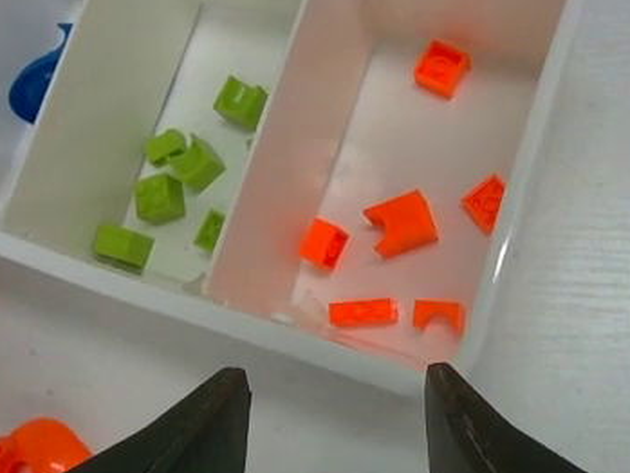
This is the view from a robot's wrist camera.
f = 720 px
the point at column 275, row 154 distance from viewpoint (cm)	24
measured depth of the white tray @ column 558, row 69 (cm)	17
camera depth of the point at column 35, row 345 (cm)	32
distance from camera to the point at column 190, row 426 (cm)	11
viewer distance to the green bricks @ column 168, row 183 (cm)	30
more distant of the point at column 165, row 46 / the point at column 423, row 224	point at column 165, row 46
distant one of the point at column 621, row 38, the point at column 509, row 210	point at column 621, row 38
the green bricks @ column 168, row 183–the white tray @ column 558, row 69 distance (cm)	17
